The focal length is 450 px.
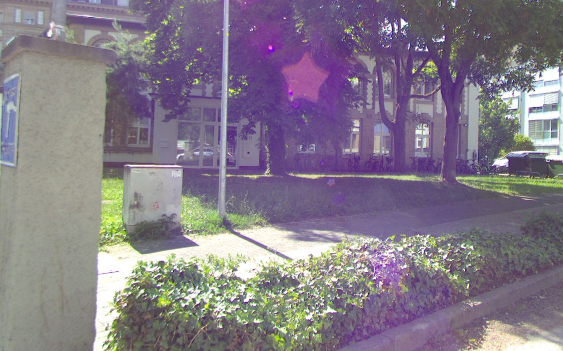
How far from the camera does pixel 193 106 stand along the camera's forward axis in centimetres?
2407

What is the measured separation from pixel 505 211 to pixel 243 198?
18.8 feet

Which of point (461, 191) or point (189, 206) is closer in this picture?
point (189, 206)

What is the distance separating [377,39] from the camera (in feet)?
25.4

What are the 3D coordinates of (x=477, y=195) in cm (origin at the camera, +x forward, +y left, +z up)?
(1253, -556, -55)

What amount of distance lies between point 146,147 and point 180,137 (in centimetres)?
189

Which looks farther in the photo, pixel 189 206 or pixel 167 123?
pixel 167 123

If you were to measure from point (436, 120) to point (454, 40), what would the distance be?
16858mm

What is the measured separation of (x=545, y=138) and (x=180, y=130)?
45.3 metres

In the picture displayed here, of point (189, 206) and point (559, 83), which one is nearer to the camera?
point (189, 206)

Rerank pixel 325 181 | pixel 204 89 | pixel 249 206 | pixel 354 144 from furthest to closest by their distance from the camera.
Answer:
pixel 354 144, pixel 204 89, pixel 325 181, pixel 249 206

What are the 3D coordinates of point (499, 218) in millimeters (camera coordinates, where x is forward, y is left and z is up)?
(8696, -4282, -814)

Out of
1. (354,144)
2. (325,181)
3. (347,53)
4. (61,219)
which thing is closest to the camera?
(61,219)

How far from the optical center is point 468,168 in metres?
27.5

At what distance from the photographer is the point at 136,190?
670 centimetres

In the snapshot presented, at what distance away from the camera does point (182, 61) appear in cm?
1758

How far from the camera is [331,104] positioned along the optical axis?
47.8 feet

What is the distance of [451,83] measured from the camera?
15.0 metres

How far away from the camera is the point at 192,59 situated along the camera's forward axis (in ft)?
54.6

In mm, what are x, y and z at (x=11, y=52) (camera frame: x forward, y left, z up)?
(37674, 22097, 9803)

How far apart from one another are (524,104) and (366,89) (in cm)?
3675

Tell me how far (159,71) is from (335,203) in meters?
12.0

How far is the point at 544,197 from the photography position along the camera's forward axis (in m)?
12.7
